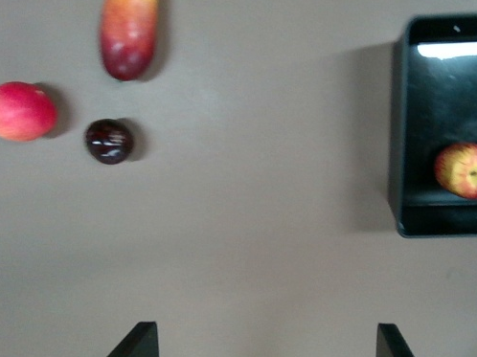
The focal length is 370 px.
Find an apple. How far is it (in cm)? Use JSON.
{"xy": [466, 167], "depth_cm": 44.5}
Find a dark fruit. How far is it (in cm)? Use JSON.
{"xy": [109, 140], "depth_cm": 47.5}
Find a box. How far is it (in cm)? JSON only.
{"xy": [458, 87], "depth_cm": 48.1}
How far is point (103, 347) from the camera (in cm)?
63.0
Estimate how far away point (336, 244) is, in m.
0.552
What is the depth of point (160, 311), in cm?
60.3
